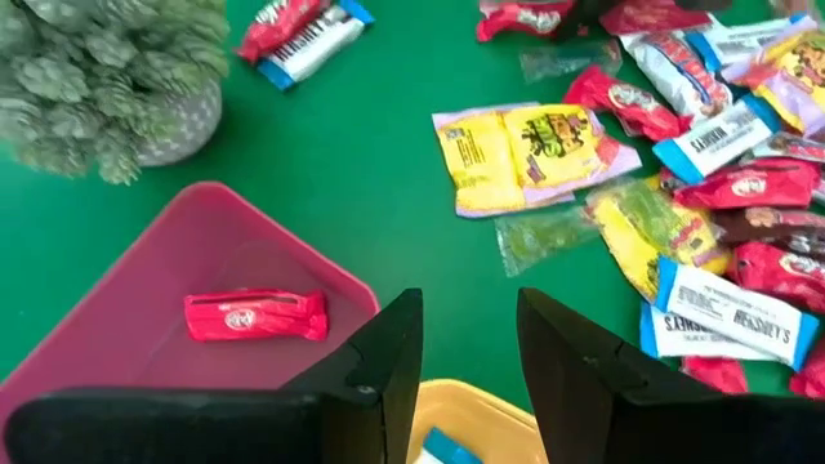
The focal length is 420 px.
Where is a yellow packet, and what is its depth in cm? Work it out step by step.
Location: (554, 134)
Edge pixels: (513, 152), (600, 133)
Size in pixels = sqrt((600 - 513)^2 + (152 - 133)^2) = 89 px
Physical size: about 5.6 cm
Depth = focal length * physical size / size in pixels = 420 * 5.6 / 89 = 26.4 cm
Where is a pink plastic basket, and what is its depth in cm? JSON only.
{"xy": [213, 246], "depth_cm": 26.0}
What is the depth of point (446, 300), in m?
0.262
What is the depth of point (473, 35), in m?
0.324
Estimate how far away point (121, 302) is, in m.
0.223
